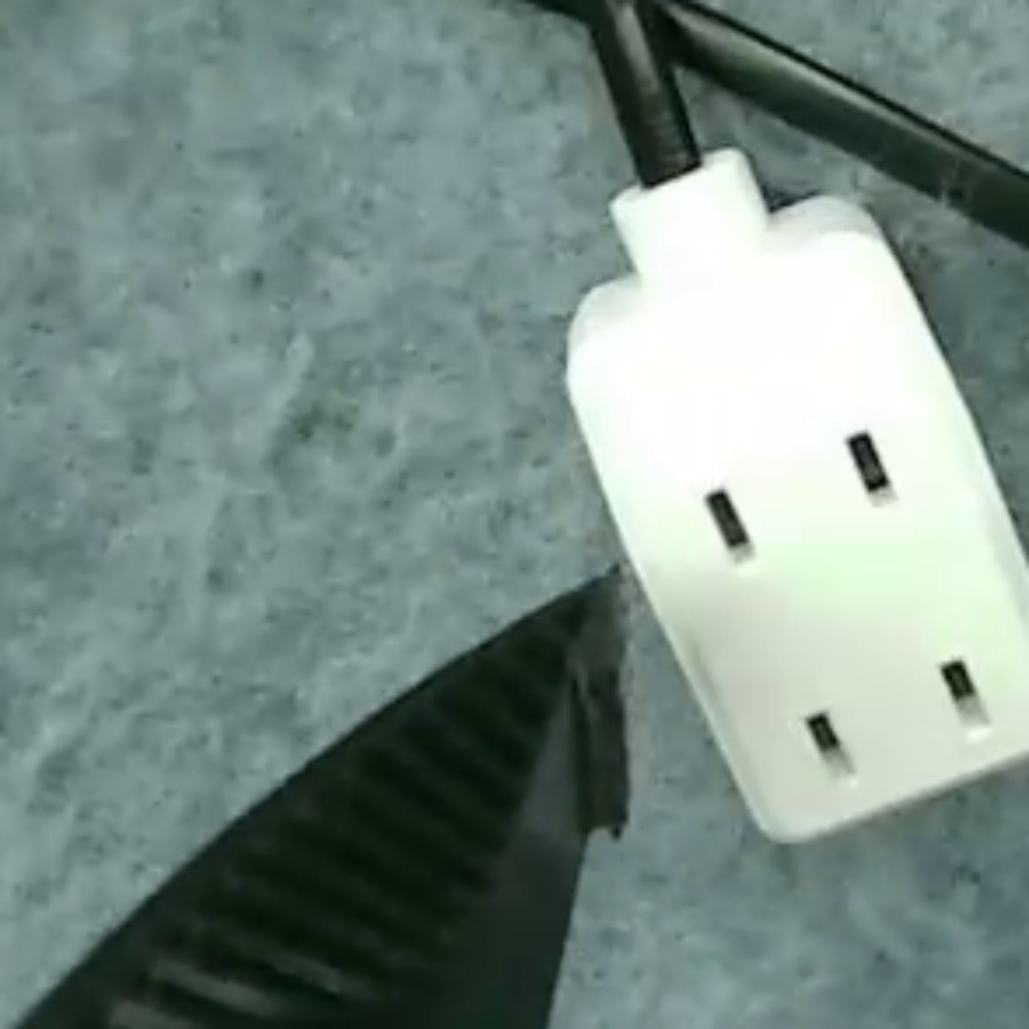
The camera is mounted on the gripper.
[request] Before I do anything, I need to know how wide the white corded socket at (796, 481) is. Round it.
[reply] 0.03 metres
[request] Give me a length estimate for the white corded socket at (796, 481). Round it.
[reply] 0.06 metres
